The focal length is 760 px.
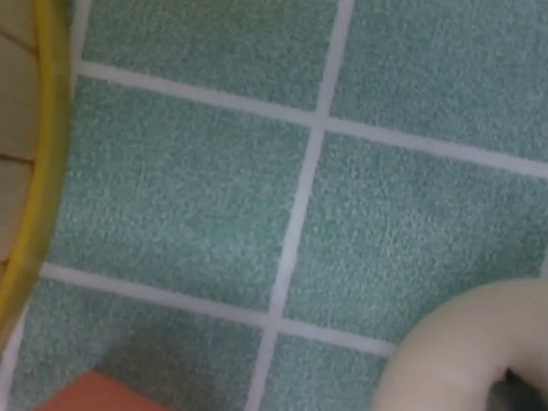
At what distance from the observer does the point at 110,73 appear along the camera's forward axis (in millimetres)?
148

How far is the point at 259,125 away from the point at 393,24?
0.101 ft

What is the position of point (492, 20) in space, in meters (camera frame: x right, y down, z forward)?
(0.039, -0.033, 0.141)

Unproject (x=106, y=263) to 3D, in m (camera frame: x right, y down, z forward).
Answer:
(-0.033, 0.011, 0.149)

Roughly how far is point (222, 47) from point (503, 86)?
0.172 ft

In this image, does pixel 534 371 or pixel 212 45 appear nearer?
pixel 534 371

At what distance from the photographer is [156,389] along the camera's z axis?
149 millimetres

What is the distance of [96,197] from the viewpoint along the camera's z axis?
5.85 inches

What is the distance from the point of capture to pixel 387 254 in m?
0.14

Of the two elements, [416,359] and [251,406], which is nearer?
[416,359]

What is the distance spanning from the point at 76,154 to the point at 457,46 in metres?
0.07

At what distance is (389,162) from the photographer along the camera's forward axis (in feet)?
0.47

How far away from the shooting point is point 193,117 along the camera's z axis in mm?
148

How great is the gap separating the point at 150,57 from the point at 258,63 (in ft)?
0.07

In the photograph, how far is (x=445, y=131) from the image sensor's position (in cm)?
14.2

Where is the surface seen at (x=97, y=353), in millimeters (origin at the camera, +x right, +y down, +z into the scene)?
(-35, 30, 150)

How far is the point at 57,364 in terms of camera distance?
0.497ft

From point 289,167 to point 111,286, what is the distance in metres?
0.04

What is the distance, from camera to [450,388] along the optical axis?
11.9 cm

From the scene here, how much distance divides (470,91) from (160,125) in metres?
0.06

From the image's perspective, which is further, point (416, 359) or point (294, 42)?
point (294, 42)
